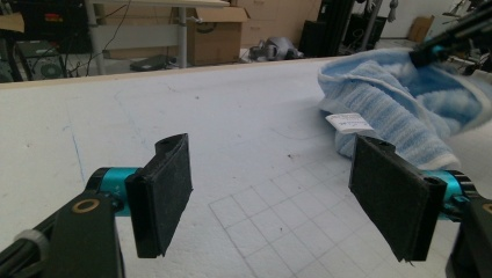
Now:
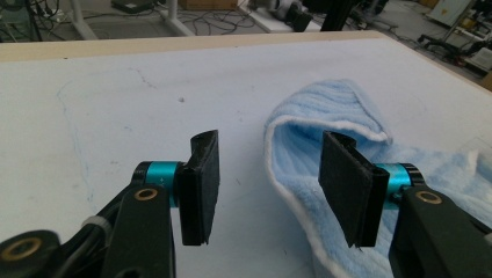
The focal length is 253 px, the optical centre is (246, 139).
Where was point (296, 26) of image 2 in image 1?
hidden
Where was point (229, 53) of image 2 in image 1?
[230, 72]
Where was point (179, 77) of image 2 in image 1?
[194, 86]
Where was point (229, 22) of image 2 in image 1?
hidden
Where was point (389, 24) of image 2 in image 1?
hidden
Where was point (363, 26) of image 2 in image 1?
hidden
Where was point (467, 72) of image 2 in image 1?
hidden
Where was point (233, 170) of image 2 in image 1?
[236, 131]
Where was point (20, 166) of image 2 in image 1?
[99, 129]
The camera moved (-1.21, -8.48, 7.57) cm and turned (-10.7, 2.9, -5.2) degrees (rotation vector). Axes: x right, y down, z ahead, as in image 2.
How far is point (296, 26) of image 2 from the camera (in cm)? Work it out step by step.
Match in image 1: hidden, so can't triangulate
Estimated depth ≈ 224.4 cm
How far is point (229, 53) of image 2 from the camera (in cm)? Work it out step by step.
Match in image 1: (230, 72)
Lens distortion: small
Corrected for the turn = (230, 72) rotated by (10.7, -2.9, 5.2) degrees = (224, 16)
Parallax in y = 16 - 53 = -37 px
Pixels from centre = 16 - 139 = -123 px
Depth = (focal length * move down - pixels from centre * move ahead) / parallax = (253 * (-8.48) - (-123) * 7.57) / (-37) = (-2145.44 - (-931.11)) / (-37) = -1214.33 / (-37) = 32.8 cm
